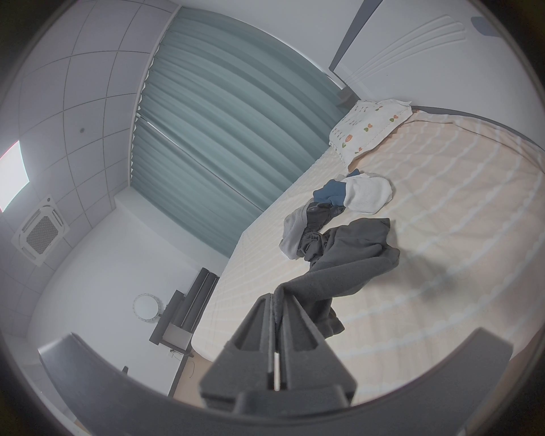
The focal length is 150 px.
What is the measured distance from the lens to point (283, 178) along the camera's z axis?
1.756 meters

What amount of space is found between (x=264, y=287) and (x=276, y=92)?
165.9cm

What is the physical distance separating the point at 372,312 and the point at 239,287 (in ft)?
2.643

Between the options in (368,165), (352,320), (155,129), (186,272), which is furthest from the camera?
(186,272)

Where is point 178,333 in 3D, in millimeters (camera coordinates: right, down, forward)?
(-1570, 1936, 1805)

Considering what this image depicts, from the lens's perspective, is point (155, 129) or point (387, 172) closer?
point (387, 172)

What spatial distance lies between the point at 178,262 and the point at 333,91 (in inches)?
143.22

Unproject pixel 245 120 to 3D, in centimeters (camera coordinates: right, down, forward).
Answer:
(-28.3, -106.4, 140.6)

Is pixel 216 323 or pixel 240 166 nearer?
pixel 216 323

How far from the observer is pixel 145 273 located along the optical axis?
215.4cm

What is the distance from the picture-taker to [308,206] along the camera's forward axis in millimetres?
580

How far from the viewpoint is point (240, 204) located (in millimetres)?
2127

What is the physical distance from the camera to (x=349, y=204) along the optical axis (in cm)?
42.7

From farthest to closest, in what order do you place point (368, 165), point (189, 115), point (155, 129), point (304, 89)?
point (155, 129) → point (189, 115) → point (304, 89) → point (368, 165)

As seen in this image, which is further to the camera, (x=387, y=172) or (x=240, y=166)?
(x=240, y=166)

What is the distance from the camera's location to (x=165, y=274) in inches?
93.94

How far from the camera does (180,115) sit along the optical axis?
1439 mm

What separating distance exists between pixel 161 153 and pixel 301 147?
2061mm

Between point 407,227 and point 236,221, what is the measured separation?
7.487 feet

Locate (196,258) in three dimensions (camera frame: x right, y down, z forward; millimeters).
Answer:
(-1520, 804, 2702)

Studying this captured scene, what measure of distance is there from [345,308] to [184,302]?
277.1cm

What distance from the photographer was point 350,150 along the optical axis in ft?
2.030

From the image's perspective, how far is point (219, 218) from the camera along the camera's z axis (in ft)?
7.879
